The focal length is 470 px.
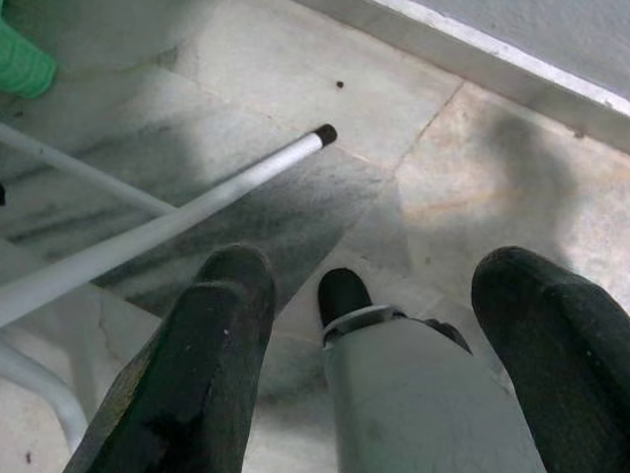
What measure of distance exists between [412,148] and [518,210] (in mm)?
166

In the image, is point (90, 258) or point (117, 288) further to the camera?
point (117, 288)

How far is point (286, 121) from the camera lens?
0.655 metres

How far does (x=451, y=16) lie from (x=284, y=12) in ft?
0.777

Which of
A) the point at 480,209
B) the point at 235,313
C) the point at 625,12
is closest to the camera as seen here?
the point at 235,313

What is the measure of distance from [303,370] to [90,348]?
0.290 meters

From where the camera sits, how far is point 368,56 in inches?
25.26

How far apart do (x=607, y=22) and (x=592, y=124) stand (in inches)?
7.37

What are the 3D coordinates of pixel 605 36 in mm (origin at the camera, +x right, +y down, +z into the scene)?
(301, -207, 465)

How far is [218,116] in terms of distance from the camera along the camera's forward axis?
0.669m

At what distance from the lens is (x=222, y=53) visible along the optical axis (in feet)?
2.214

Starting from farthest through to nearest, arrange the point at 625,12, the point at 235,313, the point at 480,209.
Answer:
the point at 480,209, the point at 625,12, the point at 235,313

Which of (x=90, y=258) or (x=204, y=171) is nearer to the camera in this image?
(x=90, y=258)

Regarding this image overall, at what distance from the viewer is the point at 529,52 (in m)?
0.546

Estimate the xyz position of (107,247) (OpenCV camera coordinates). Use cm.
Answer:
(-17.2, 0.9, 40.0)

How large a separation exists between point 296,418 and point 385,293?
0.203 metres

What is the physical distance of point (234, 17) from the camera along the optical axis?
67.5 cm

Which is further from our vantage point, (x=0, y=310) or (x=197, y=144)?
(x=197, y=144)

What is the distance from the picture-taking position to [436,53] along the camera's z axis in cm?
63.0

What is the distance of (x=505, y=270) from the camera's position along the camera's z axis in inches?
3.51

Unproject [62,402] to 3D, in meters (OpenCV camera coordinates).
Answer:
(-0.268, 0.177, 0.518)

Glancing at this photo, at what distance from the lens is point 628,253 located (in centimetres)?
60.7

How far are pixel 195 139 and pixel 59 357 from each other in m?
0.351
